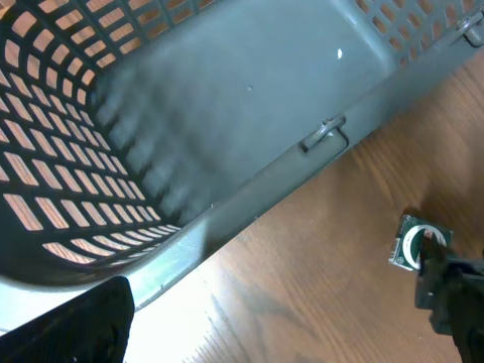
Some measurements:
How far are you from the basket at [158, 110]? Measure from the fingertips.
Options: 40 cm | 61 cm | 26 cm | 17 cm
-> 40 cm
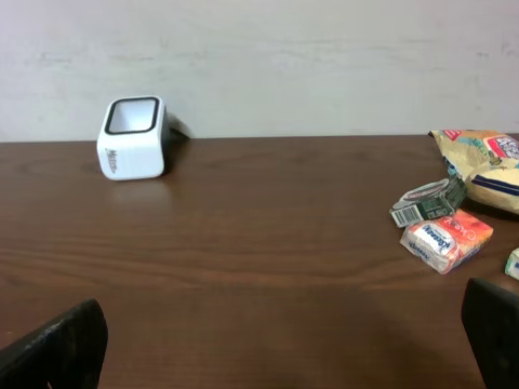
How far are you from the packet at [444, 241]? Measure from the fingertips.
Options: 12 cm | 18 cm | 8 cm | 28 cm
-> 28 cm
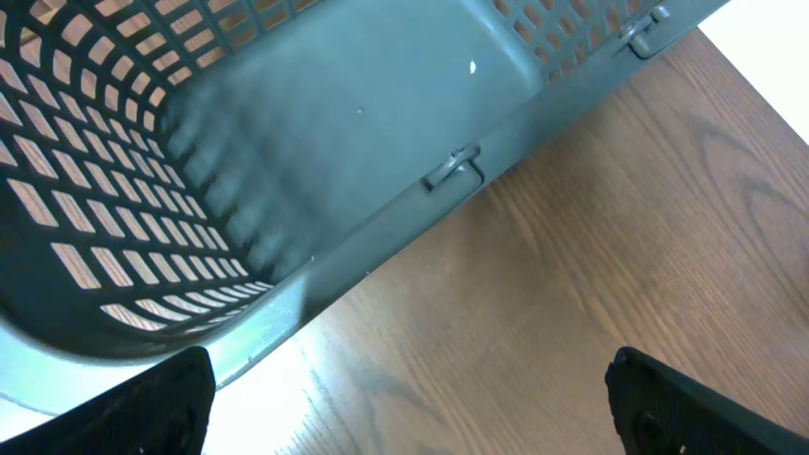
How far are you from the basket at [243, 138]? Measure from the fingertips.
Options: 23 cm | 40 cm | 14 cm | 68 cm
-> 40 cm
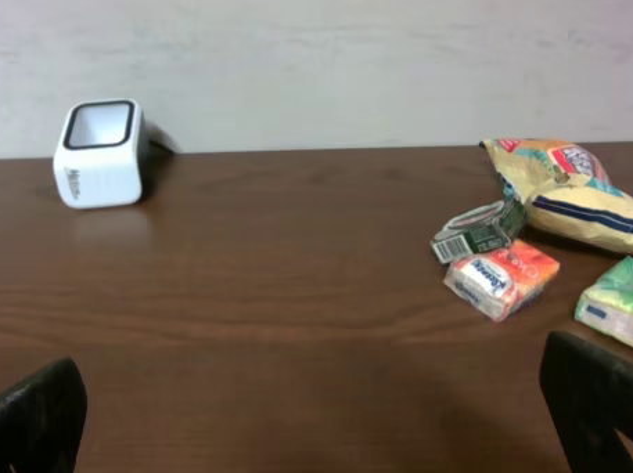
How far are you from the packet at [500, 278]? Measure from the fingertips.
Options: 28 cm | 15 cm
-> 28 cm
